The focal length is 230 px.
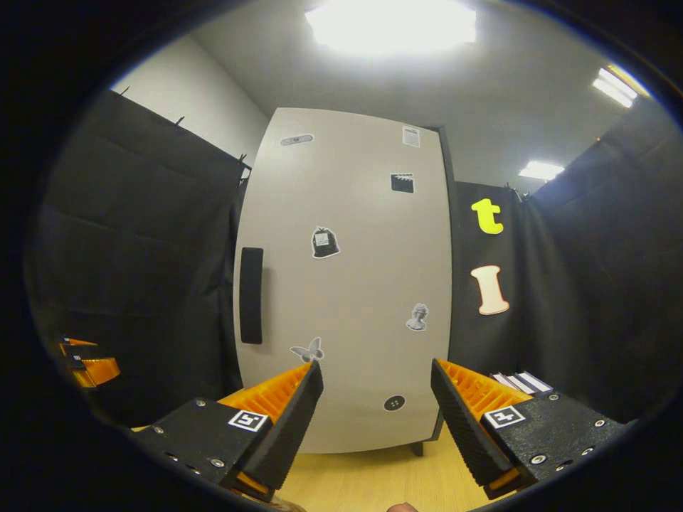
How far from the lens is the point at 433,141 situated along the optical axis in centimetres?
39.8

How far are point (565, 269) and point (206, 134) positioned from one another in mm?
2772

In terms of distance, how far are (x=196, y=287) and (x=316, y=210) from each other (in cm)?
77.1

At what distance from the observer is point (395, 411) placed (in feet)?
1.05

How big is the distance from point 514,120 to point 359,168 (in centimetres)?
255.6

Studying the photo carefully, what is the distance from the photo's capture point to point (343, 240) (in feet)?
1.16

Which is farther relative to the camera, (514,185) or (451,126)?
(451,126)

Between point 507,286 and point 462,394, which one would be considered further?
point 507,286

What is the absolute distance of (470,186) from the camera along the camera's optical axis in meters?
1.21

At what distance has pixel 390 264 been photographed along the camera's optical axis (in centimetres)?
35.8

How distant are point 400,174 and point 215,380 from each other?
1.02 metres

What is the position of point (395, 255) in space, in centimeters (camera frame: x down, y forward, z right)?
(-0.1, 36.1, 8.7)

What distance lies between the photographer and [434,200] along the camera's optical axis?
37.7 centimetres

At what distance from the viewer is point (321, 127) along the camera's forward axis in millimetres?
372

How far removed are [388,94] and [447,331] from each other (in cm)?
238.5

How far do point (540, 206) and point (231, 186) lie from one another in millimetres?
1702

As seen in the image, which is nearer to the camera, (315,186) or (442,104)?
(315,186)

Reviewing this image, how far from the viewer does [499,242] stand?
1.03 metres

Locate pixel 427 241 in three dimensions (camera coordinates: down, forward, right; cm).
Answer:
(-2.9, 36.7, 14.7)

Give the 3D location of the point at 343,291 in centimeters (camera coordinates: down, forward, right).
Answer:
(6.1, 34.4, 0.2)

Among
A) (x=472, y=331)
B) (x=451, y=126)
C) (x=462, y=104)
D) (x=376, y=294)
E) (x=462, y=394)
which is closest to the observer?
(x=462, y=394)

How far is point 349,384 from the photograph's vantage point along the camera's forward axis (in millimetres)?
323

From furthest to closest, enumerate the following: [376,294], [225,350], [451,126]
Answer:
1. [451,126]
2. [225,350]
3. [376,294]
